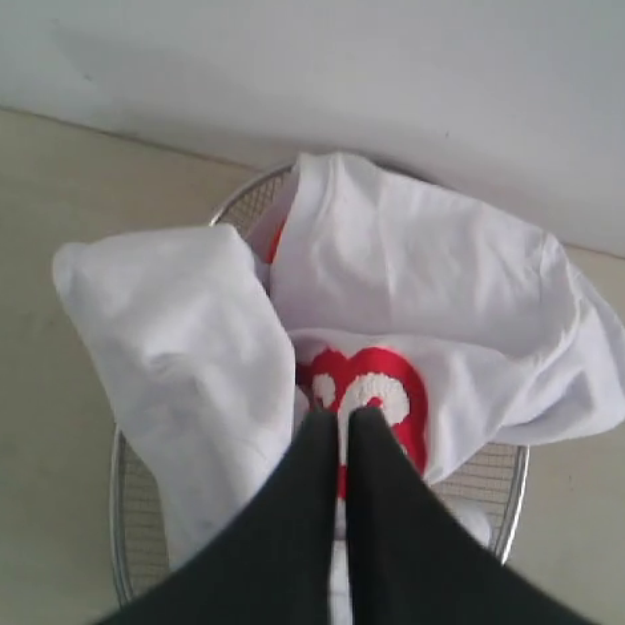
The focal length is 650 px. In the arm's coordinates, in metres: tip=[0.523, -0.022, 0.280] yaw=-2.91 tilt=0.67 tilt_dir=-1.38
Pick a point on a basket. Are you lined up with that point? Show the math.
Basket: at (491, 482)
Going straight down, the gripper lands at: (323, 478)
Error right in the image ≈ 0.099 m
Error up in the image ≈ 0.000 m
Image right, in the arm's axes = (cos(yaw), sin(yaw)) = (cos(-2.91), sin(-2.91)) = (-0.973, -0.230)
Image up, in the arm's axes = (-sin(yaw), cos(yaw)) = (0.230, -0.973)
Move = error right × image right + error up × image up = 0.099 × (-0.973, -0.230) + 0.000 × (0.230, -0.973) = (-0.096, -0.023) m
New position = tip + move = (0.523, -0.022) + (-0.096, -0.023) = (0.427, -0.045) m
Distance to move = √((-0.096)² + (-0.023)²) = 0.099 m
Lined up (within 0.02 m)? 0.099 ≥ 0.02, so no
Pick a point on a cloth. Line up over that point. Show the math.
Cloth: at (172, 313)
Going straight down, the gripper lands at: (323, 478)
Error right in the image ≈ -0.071 m
Error up in the image ≈ 0.066 m
Image right, in the arm's axes = (cos(yaw), sin(yaw)) = (cos(-2.91), sin(-2.91)) = (-0.973, -0.230)
Image up, in the arm's axes = (-sin(yaw), cos(yaw)) = (0.230, -0.973)
Move = error right × image right + error up × image up = -0.071 × (-0.973, -0.230) + 0.066 × (0.230, -0.973) = (0.084, -0.048) m
New position = tip + move = (0.523, -0.022) + (0.084, -0.048) = (0.607, -0.070) m
Distance to move = √(0.084² + (-0.048)²) = 0.097 m
Lined up before the move (within 0.02 m)? 0.097 ≥ 0.02, so no
